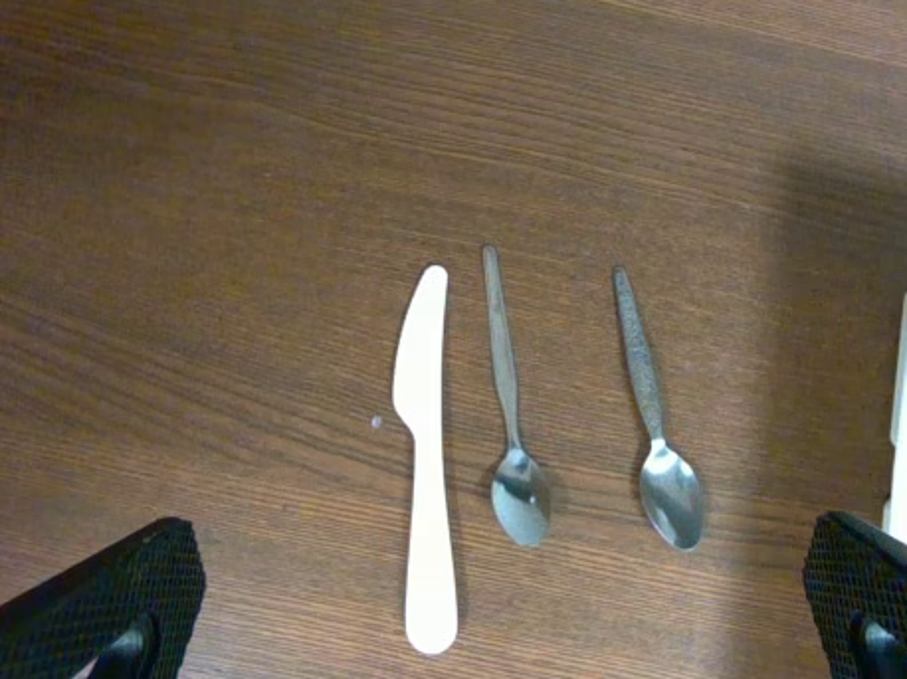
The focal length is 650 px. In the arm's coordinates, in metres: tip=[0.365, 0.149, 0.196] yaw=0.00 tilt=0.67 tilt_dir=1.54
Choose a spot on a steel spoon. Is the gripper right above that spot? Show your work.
Steel spoon: pixel (672, 491)
Spot straight below the gripper: (496, 491)
Error right in the image ≈ 0.081 m
Error up in the image ≈ 0.000 m
Image right, in the arm's axes = (cos(yaw), sin(yaw)) = (cos(0.00), sin(0.00)) = (1.000, 0.000)
Image up, in the arm's axes = (-sin(yaw), cos(yaw)) = (0.000, 1.000)
Move = error right × image right + error up × image up = 0.081 × (1.000, 0.000) + 0.000 × (0.000, 1.000) = (0.081, 0.000) m
New position = tip + move = (0.365, 0.149) + (0.081, 0.000) = (0.446, 0.149) m
Length of the move = √(0.081² + 0.000²) = 0.081 m
Lined up (within 0.02 m)? 0.081 ≥ 0.02, so no
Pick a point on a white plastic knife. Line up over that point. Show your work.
White plastic knife: pixel (416, 373)
Spot straight below the gripper: (496, 491)
Error right in the image ≈ -0.038 m
Error up in the image ≈ 0.054 m
Image right, in the arm's axes = (cos(yaw), sin(yaw)) = (cos(0.00), sin(0.00)) = (1.000, 0.000)
Image up, in the arm's axes = (-sin(yaw), cos(yaw)) = (0.000, 1.000)
Move = error right × image right + error up × image up = -0.038 × (1.000, 0.000) + 0.054 × (0.000, 1.000) = (-0.038, 0.054) m
New position = tip + move = (0.365, 0.149) + (-0.038, 0.054) = (0.327, 0.203) m
Length of the move = √((-0.038)² + 0.054²) = 0.066 m
Lined up before moving (within 0.02 m)? 0.066 ≥ 0.02, so no
